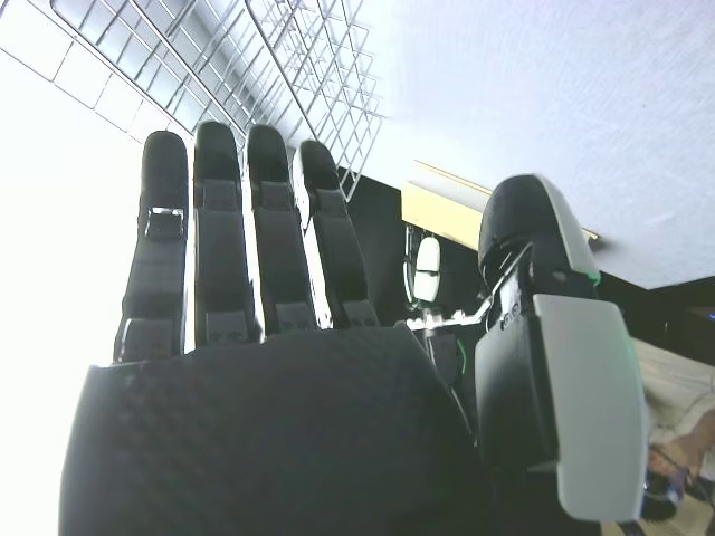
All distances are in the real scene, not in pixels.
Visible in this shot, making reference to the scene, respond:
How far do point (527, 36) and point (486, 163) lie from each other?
0.563ft

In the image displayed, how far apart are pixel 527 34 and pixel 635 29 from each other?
5.8 centimetres

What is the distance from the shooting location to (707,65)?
0.565ft

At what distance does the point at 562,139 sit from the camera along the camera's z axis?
0.28 metres

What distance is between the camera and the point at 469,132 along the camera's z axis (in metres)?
0.34

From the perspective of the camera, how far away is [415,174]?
49.0cm

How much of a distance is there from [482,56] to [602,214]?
0.721ft

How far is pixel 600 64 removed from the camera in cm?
20.4

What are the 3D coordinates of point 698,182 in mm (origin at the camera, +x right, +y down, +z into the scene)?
(254, -78, 251)

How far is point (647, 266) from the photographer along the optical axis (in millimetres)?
415

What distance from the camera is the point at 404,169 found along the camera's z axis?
48.7 cm

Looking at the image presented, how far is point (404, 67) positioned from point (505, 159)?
0.14 meters

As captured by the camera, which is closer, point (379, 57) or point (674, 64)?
point (674, 64)

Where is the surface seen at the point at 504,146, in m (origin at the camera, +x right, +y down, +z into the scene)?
(0.137, -0.134, 0.334)

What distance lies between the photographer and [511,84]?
10.13 inches

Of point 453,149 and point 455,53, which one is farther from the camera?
point 453,149

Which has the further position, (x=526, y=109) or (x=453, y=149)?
(x=453, y=149)

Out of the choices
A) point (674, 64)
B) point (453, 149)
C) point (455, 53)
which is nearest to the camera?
point (674, 64)

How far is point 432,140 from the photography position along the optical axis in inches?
15.25

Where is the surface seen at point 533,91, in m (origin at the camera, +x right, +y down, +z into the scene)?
(0.127, -0.144, 0.253)

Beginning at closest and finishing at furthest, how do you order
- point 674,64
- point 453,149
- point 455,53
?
point 674,64, point 455,53, point 453,149

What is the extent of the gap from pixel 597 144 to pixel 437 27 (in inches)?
5.98

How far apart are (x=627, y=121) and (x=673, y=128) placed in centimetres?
2.8
